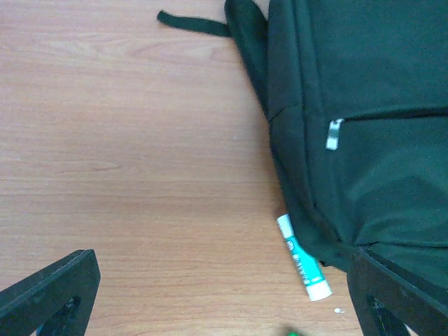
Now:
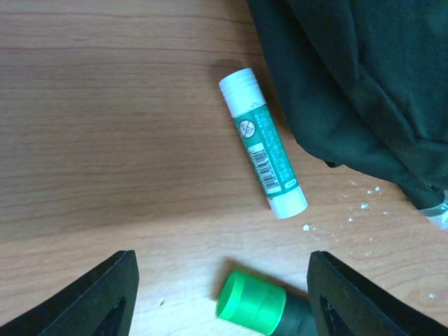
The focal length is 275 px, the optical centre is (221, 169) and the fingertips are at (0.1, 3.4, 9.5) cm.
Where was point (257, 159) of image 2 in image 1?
[297, 262]
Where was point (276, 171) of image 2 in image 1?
[306, 270]
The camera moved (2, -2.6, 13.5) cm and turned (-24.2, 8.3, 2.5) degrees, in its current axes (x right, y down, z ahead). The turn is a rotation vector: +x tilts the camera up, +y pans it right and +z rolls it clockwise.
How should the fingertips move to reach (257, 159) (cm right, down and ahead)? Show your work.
Match in image 1: (297, 262)
Lens distortion: small
Without the rotation = (297, 262) rotated by (24.2, -8.3, -2.5) degrees = (254, 139)
Disparity in y = 139 - 159 = -20 px
Pixels from centre = 139 - 169 = -30 px
Depth = (focal length · move down - pixels from centre · move ahead) / disparity = (275 · (-2.6) - (-30) · 13.5) / (-20) = (-715 - (-405)) / (-20) = -310 / (-20) = 15.5 cm
Right of the camera = (x - centre x) · depth / focal length = (257 - 221) · 15.5 / 275 = 2.0 cm
Down from the camera = (y - centre y) · depth / focal length = (159 - 169) · 15.5 / 275 = -0.6 cm
From the fingertips = (right, down, depth) - fingertips = (2.0, -0.6, 15.5) - (0.1, 3.4, 9.5) = (1.9, -4.0, 6.0) cm
Would closing now pinch that exact spot? no
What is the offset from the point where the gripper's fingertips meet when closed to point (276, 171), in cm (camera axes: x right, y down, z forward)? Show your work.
Match in image 1: (306, 270)
Lens distortion: too large to triangulate
Depth by eye ≈ 14.7 cm
Right of the camera = (x - centre x) · depth / focal length = (276 - 221) · 14.7 / 275 = 2.9 cm
Down from the camera = (y - centre y) · depth / focal length = (171 - 169) · 14.7 / 275 = 0.1 cm
From the fingertips = (right, down, depth) - fingertips = (2.9, 0.1, 14.7) - (0.1, 3.4, 9.5) = (2.8, -3.3, 5.2) cm
Would closing now pinch that exact spot? no
